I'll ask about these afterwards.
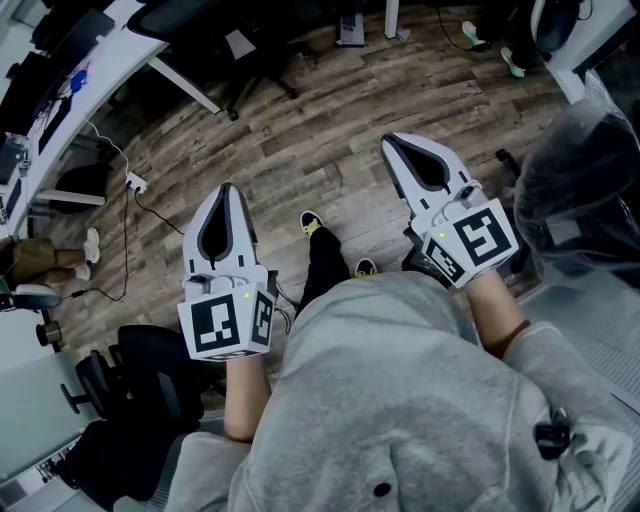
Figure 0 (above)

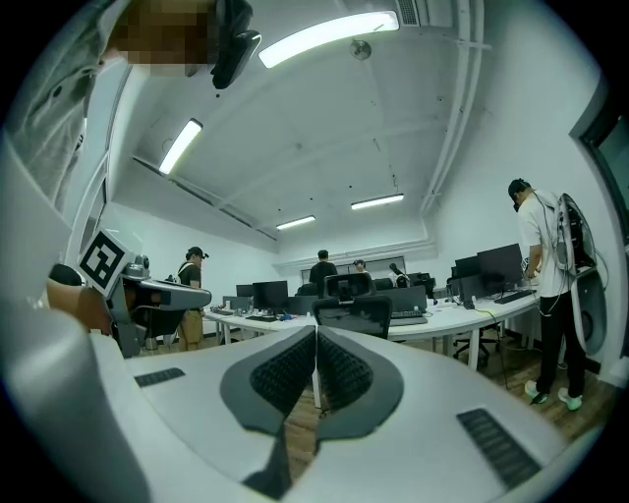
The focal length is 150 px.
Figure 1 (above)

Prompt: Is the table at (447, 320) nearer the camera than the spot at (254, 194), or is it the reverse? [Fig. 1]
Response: the table at (447, 320)

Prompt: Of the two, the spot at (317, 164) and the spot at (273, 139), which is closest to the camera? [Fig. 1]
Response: the spot at (273, 139)

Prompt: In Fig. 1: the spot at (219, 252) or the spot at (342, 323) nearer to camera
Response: the spot at (342, 323)

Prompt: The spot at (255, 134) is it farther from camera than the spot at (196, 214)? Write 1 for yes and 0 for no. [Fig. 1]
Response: 0

